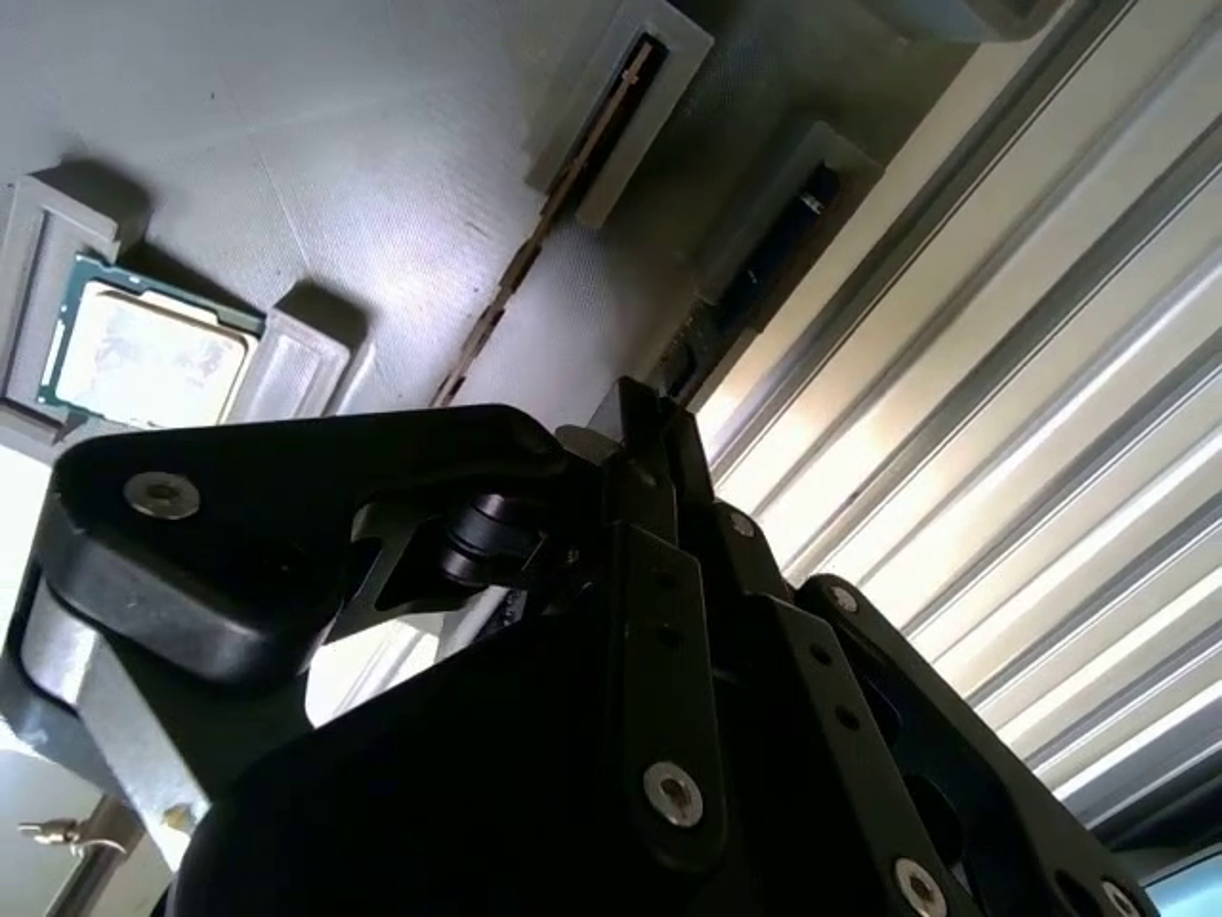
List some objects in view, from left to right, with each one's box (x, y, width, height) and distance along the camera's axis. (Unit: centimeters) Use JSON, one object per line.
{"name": "gray plastic holder", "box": [225, 288, 136, 136], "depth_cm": 15.6}
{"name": "gray plastic holder", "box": [525, 0, 189, 227], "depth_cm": 13.4}
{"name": "aluminum profile panel", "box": [701, 0, 521, 823], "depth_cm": 18.2}

